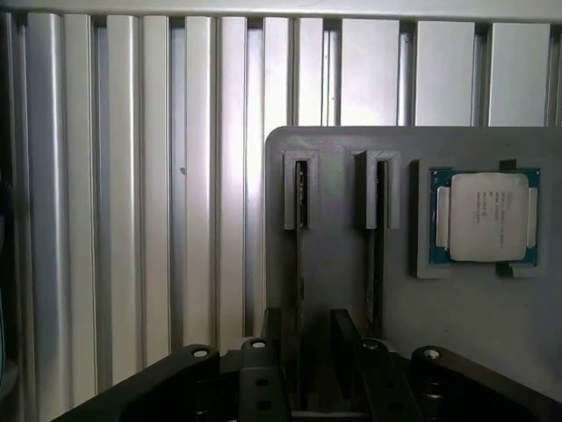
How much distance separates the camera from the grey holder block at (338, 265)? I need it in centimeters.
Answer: 17.6
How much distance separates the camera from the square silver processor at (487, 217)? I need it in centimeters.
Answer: 16.2
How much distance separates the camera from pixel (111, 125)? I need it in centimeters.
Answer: 17.8
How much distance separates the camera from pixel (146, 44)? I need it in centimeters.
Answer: 17.7
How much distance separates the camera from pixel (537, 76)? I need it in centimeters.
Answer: 18.0
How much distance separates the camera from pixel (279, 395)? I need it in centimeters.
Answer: 7.9
